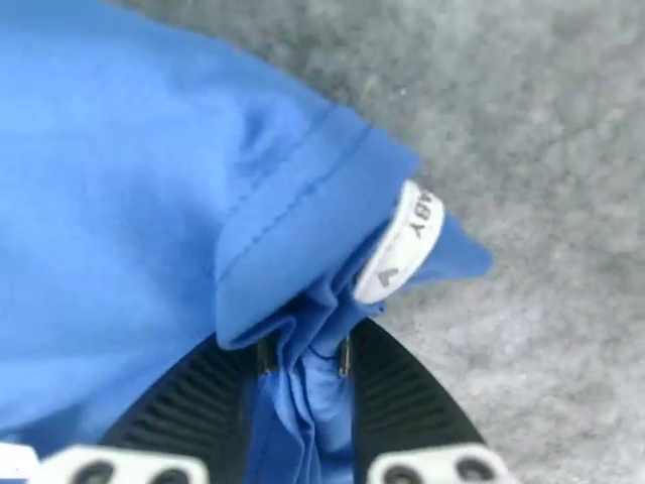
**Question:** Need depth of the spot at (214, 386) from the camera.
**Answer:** 0.097 m

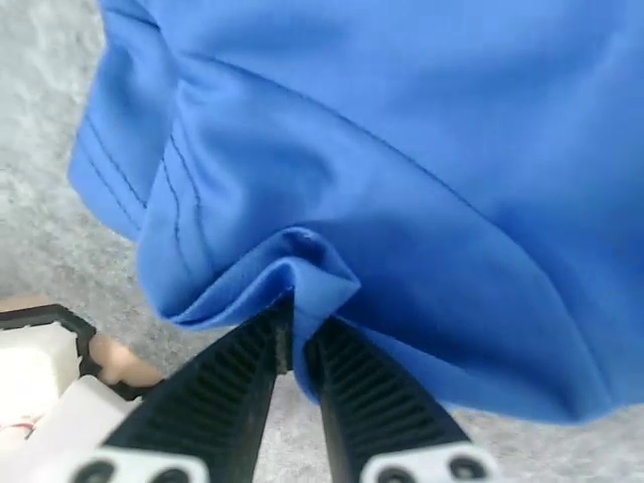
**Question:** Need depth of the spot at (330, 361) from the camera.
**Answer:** 0.104 m

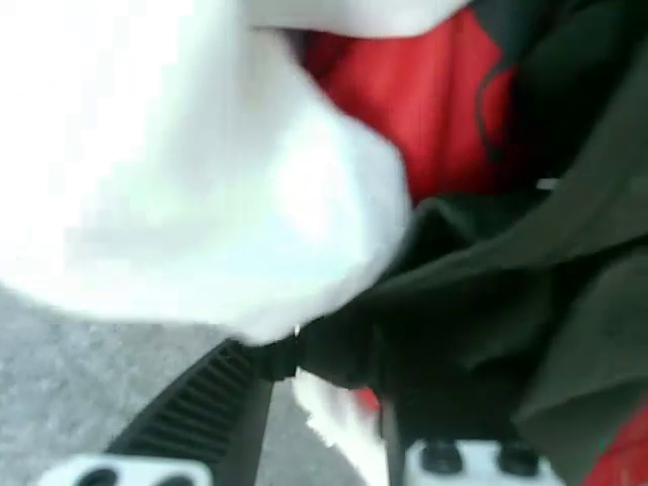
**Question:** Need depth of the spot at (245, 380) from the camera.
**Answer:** 0.101 m

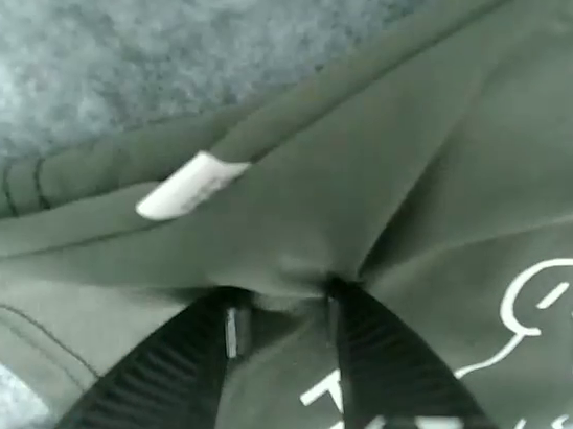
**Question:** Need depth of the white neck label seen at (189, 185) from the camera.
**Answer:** 0.119 m

